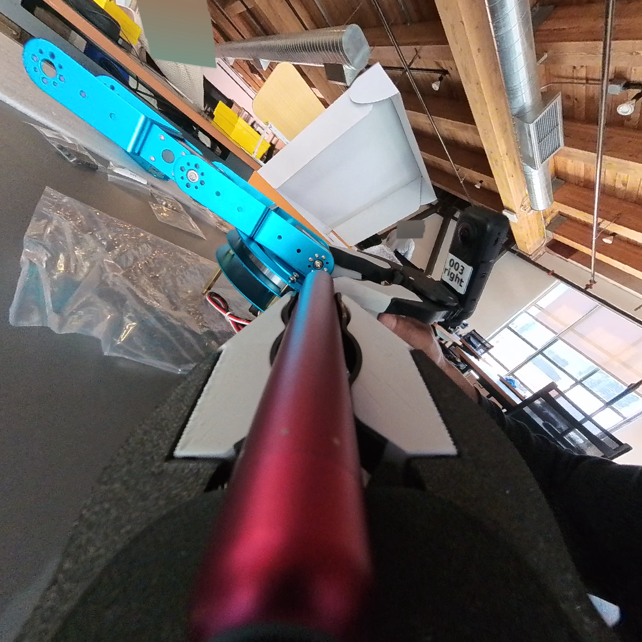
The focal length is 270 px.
<question>What is the distance between pixel (409, 356) and pixel (417, 196), measured point to point (cm)?</question>
<answer>74.0</answer>
<question>What is the distance between pixel (174, 237) and pixel (349, 352), measured point to point (cm)?</question>
<answer>27.5</answer>
<question>What is the distance between pixel (45, 512) and pixel (630, 418), measured point to point (cm)?</question>
<answer>655.3</answer>
<question>What is the distance between the camera and pixel (45, 512) (cm)?</question>
<answer>8.8</answer>
<question>Give the depth of pixel (417, 196) relative to the camera. Answer in cm.</question>
<answer>70.9</answer>
